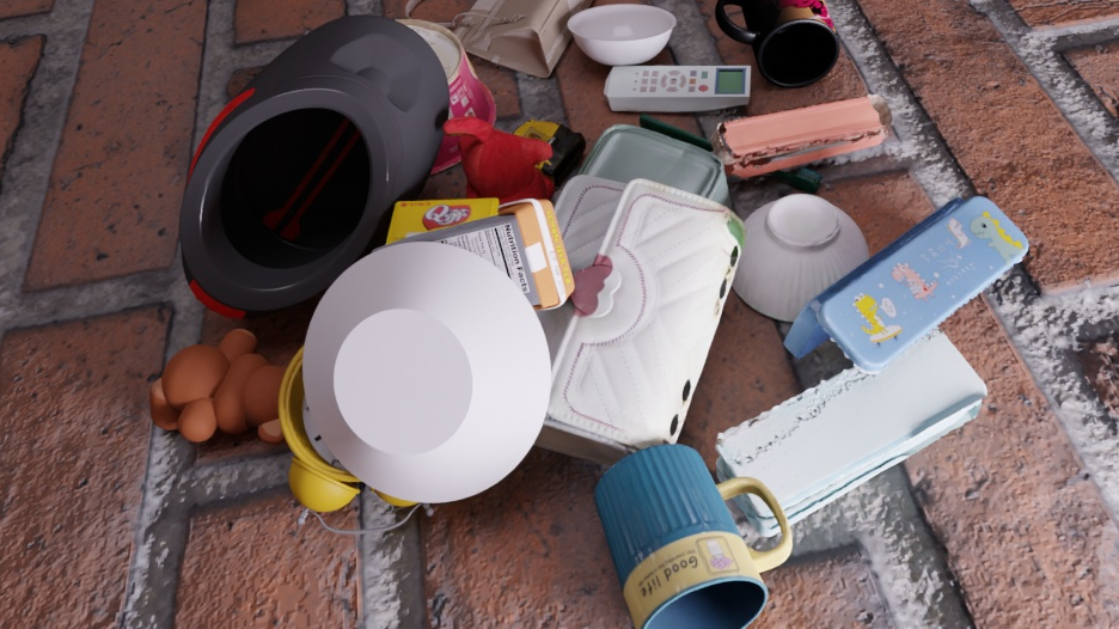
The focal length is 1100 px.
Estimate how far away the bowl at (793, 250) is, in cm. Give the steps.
Edges: (739, 296), (842, 210)
Physical size ≈ 11.0 cm
Apparent size = √((842 − 739)² + (296 − 210)²) = 134 px
Distance from the camera = focal length × physical size ÷ apparent size = 1100 × 11.0 ÷ 134 = 90.3 cm
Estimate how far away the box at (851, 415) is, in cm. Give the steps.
Edges: (719, 479), (963, 355)
Physical size ≈ 19.5 cm
Apparent size = √((963 − 719)² + (479 − 355)²) = 274 px
Distance from the camera = focal length × physical size ÷ apparent size = 1100 × 19.5 ÷ 274 = 78.3 cm
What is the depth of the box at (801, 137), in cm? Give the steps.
Edges: (714, 152), (890, 114)
Physical size ≈ 16.3 cm
Apparent size = √((890 − 714)² + (152 − 114)²) = 180 px
Distance from the camera = focal length × physical size ÷ apparent size = 1100 × 16.3 ÷ 180 = 99.6 cm
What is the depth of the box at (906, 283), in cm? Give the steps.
Edges: (793, 356), (995, 205)
Physical size ≈ 19.5 cm
Apparent size = √((995 − 793)² + (356 − 205)²) = 252 px
Distance from the camera = focal length × physical size ÷ apparent size = 1100 × 19.5 ÷ 252 = 85.1 cm
